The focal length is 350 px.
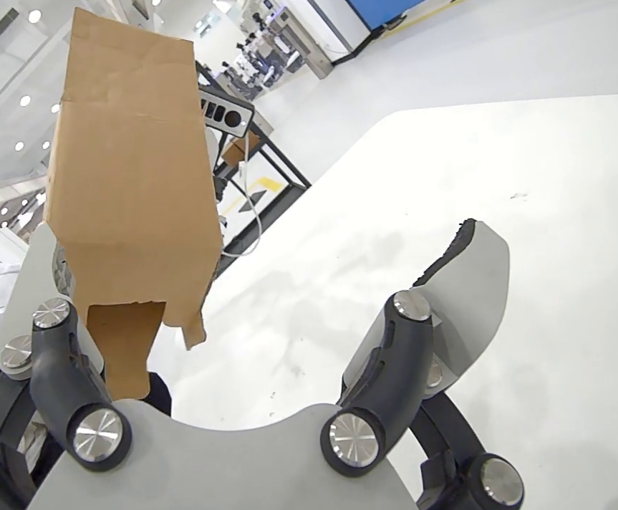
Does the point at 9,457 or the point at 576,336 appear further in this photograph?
the point at 576,336

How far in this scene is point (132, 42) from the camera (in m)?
0.168

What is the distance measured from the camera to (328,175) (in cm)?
67.6

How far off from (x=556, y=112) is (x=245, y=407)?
0.449m

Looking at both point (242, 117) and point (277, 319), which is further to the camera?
point (277, 319)

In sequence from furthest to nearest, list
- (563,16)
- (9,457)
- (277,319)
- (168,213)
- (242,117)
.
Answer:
(563,16), (277,319), (242,117), (168,213), (9,457)

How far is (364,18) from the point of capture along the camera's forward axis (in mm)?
3076

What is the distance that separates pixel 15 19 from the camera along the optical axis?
288.5 centimetres

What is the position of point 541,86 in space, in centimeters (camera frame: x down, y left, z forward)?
(-64.3, -89.8, 134.0)

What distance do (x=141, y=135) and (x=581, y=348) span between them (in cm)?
27.9

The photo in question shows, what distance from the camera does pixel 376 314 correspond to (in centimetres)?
36.3

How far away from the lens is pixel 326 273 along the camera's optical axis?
0.463 meters

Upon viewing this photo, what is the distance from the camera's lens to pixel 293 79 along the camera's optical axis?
160.07 inches

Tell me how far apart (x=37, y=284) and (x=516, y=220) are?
345 mm

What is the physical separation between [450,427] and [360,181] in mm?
499

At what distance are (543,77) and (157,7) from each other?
4.723 m

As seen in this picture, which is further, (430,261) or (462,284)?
(430,261)

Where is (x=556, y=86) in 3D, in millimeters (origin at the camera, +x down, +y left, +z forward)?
(-619, -923, 1294)

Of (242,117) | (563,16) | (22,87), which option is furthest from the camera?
(22,87)

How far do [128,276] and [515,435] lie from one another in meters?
0.233

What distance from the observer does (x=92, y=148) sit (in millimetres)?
137

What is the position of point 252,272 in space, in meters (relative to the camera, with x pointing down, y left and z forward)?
(0.028, 0.104, 0.615)

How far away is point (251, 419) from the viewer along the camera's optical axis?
1.241ft
